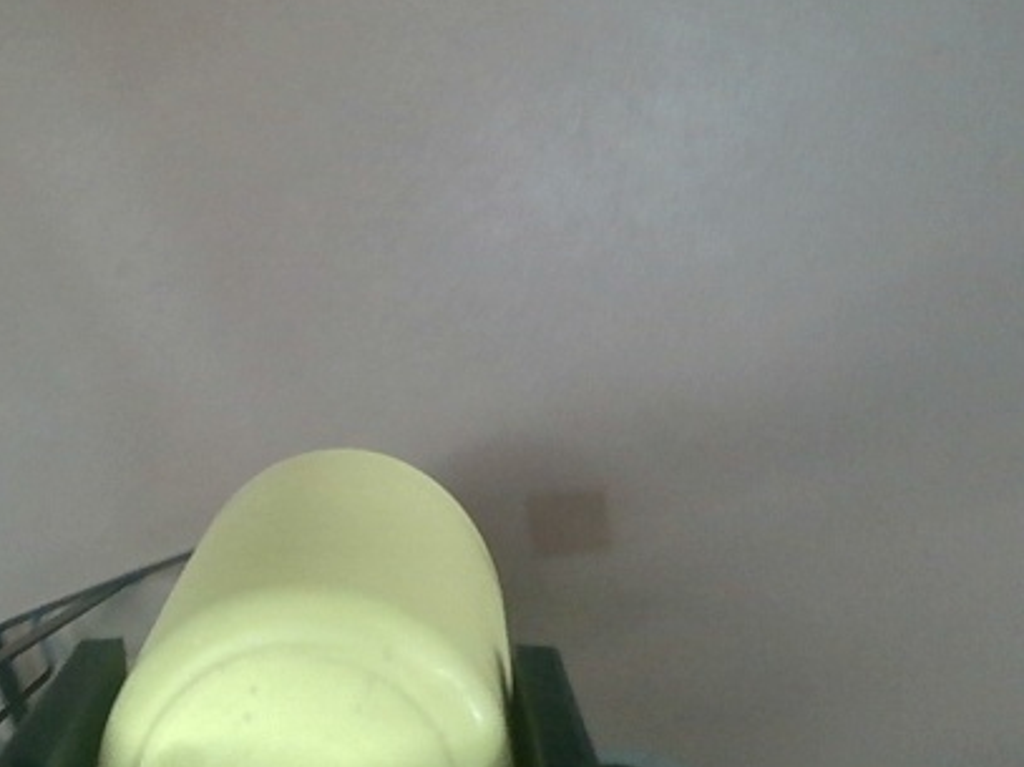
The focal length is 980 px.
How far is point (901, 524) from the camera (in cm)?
34.0
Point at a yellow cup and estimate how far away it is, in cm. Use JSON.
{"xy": [308, 765], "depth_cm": 13.0}
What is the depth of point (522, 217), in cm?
36.3
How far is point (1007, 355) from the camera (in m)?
0.332
